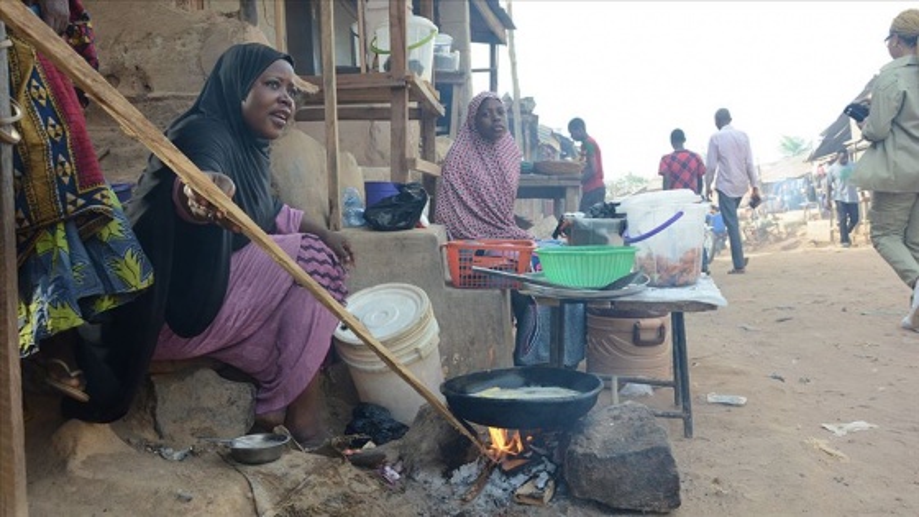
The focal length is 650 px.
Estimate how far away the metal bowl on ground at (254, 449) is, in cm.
239.1
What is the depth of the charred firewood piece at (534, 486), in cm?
253.3
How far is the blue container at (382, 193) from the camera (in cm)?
446.3
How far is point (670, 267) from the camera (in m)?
3.408
